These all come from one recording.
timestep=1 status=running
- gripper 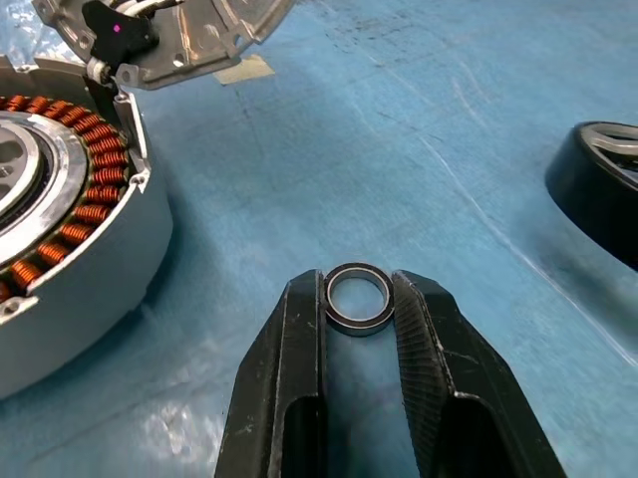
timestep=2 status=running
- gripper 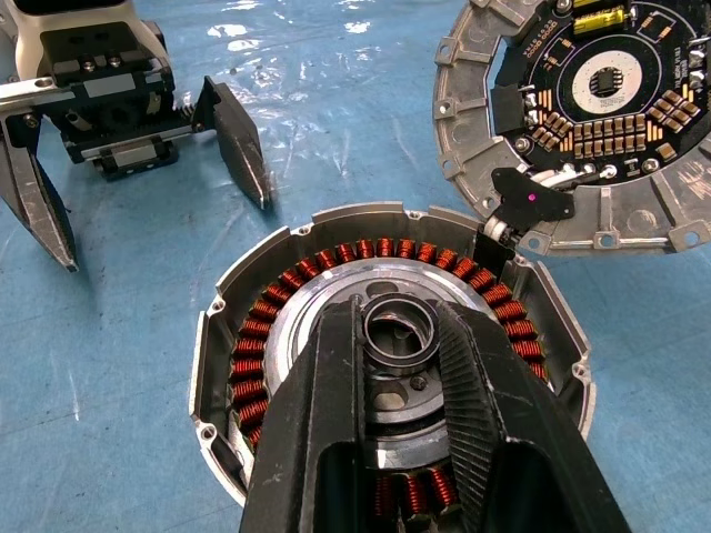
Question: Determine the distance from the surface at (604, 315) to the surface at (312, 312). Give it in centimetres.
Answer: About 10.2 cm

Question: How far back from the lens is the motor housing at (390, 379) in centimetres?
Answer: About 9.5 cm

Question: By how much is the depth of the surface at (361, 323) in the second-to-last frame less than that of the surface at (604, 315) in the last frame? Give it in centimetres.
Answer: 4.8 cm

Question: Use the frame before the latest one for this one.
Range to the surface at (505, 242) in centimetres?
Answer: About 12.1 cm

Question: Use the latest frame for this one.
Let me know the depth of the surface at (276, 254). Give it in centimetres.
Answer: About 12.2 cm

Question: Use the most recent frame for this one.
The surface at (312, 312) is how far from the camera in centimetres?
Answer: About 11.0 cm

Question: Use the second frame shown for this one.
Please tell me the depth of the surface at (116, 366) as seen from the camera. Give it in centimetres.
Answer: About 14.6 cm

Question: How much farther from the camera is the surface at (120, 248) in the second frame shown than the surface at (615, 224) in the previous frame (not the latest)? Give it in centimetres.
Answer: 9.4 cm

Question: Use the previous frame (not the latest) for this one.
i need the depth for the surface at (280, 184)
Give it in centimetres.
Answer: About 13.3 cm

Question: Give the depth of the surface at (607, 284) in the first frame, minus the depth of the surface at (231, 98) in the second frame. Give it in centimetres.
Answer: -10.3 cm

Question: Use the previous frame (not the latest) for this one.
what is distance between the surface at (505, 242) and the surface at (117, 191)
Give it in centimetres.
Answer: About 11.0 cm

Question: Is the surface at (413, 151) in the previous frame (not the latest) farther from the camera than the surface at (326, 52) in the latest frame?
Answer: No

